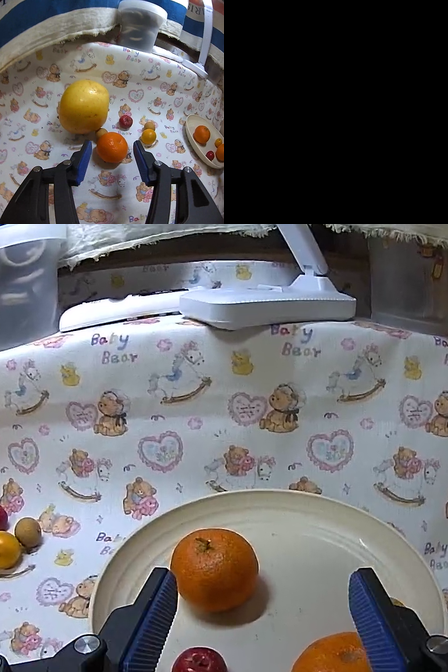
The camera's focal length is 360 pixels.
### Estimate the distance between the camera and the plate near <410, 549>.
0.195 m

### I'm wondering how far the spot at pixel <139, 325> is from the plate near <410, 549>.
0.247 m

### I need to know: is the spot at pixel <281, 584> over 0.1 m from the camera?
yes

### please estimate depth for the spot at pixel <427, 599>
0.163 m

### Estimate the distance between the camera and the spot at pixel <199, 438>.
0.273 m

